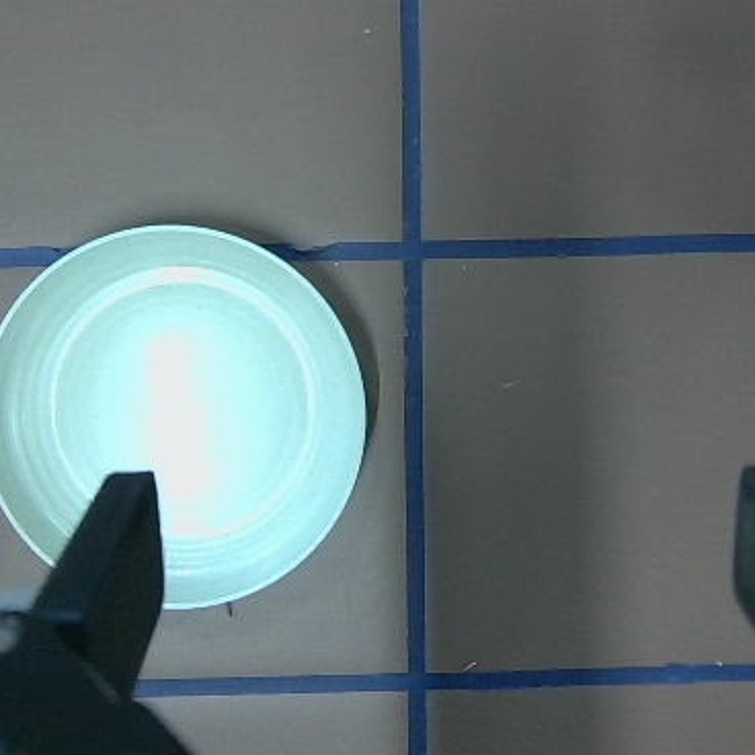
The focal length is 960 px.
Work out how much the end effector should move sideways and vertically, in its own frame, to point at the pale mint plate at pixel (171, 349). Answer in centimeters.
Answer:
Move the gripper 12.8 cm left and 8.1 cm down.
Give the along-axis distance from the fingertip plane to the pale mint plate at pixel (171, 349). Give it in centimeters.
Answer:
The pale mint plate at pixel (171, 349): 33.6 cm.
